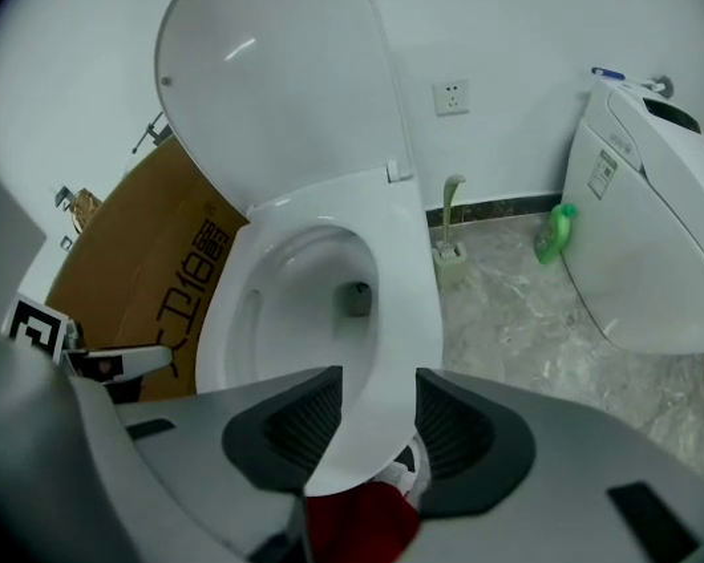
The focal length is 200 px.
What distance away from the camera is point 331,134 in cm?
24.9

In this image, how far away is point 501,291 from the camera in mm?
509

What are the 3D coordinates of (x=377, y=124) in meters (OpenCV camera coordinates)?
(0.031, -0.215, 0.226)

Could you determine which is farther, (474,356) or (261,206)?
(474,356)

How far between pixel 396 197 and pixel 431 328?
17.9 centimetres

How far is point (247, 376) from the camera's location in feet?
0.980

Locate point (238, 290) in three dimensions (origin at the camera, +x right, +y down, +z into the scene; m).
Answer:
(-0.188, 0.016, 0.314)

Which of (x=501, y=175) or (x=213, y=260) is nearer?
(x=213, y=260)

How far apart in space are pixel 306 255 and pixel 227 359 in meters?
0.238

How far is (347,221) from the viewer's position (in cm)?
27.7

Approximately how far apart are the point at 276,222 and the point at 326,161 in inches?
5.28

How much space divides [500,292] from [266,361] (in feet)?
2.059

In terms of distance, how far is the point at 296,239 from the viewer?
0.360 metres

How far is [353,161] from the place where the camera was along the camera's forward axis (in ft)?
0.920

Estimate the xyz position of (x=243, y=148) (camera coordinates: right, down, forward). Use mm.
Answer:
(-183, -214, 273)

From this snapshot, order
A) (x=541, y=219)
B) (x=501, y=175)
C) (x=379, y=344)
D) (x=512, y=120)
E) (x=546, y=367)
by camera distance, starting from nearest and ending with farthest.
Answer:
(x=379, y=344) < (x=512, y=120) < (x=546, y=367) < (x=501, y=175) < (x=541, y=219)

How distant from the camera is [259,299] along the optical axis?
37.3 cm

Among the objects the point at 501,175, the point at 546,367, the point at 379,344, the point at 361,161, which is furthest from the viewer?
the point at 501,175

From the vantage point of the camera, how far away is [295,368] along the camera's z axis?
36.9 cm

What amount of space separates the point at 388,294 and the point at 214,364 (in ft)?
0.921

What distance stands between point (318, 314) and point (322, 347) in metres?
0.072

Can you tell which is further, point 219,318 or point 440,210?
point 440,210

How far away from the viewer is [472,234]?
63.0 cm
